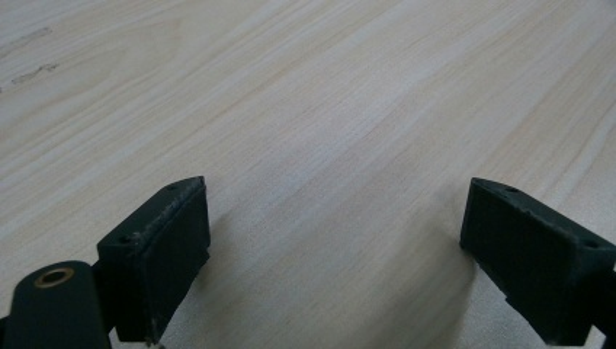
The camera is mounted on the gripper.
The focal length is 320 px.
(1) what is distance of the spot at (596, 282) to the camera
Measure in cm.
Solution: About 6.0 cm
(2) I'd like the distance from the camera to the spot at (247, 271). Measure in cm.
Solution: About 10.1 cm
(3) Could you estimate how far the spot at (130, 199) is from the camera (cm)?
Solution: About 11.2 cm
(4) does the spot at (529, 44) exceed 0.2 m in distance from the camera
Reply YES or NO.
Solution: NO
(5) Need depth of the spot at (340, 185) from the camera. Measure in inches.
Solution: About 4.5 in
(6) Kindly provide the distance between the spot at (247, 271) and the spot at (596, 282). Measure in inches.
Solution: About 3.4 in
